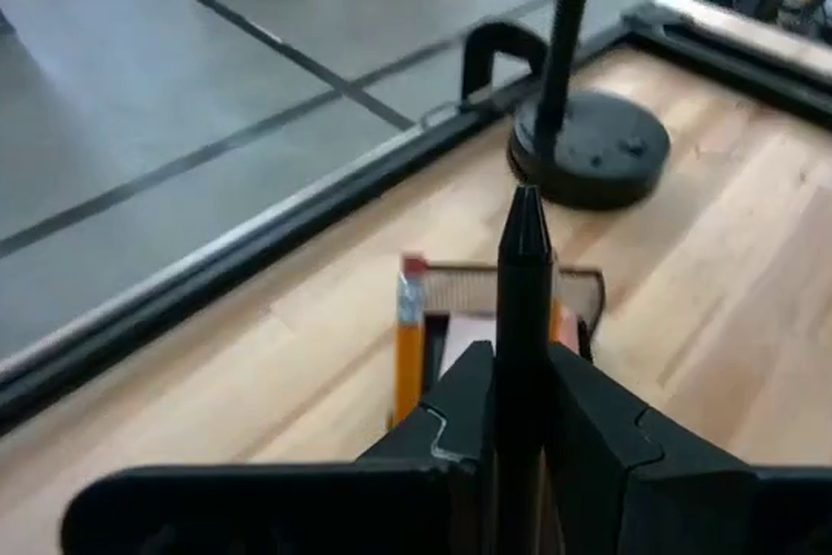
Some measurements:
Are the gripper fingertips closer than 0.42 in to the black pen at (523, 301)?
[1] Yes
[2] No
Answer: 2
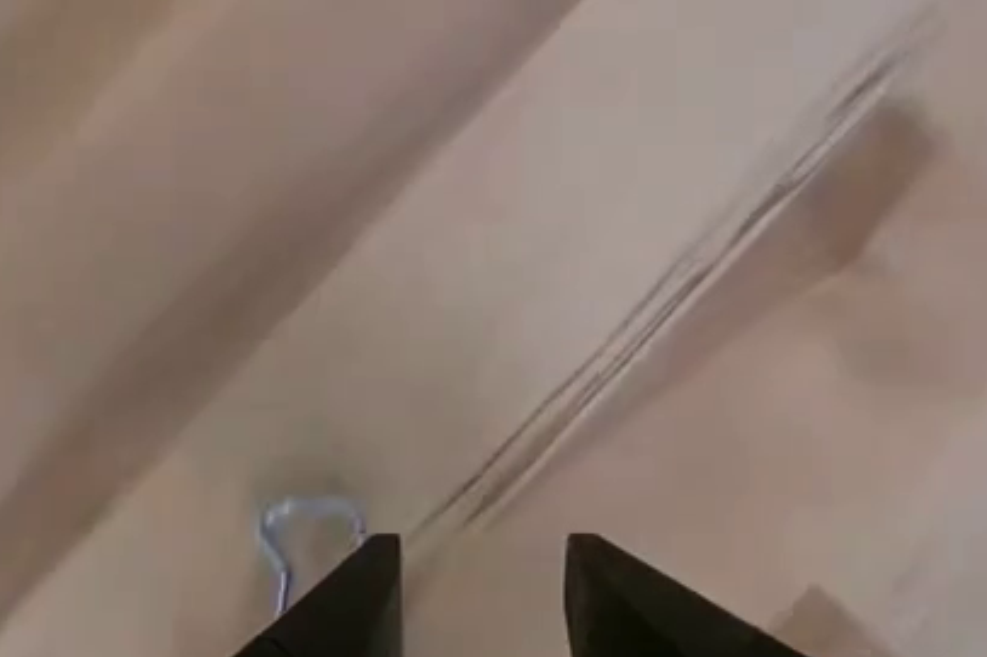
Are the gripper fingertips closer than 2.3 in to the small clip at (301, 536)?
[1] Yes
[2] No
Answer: 1
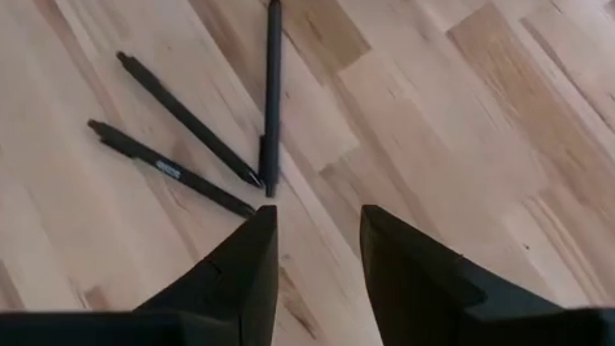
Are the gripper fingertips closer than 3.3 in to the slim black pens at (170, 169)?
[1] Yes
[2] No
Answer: 2
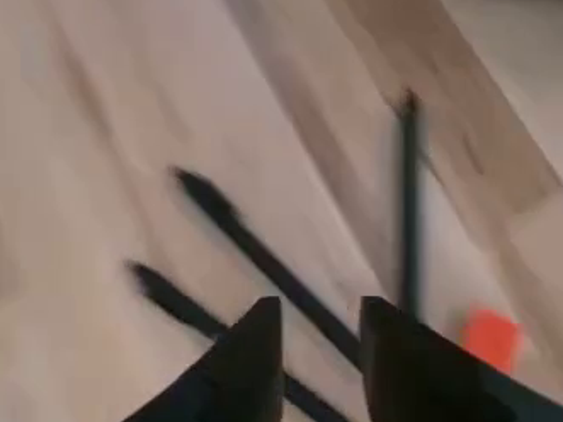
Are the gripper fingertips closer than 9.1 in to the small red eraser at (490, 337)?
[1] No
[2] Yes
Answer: 2
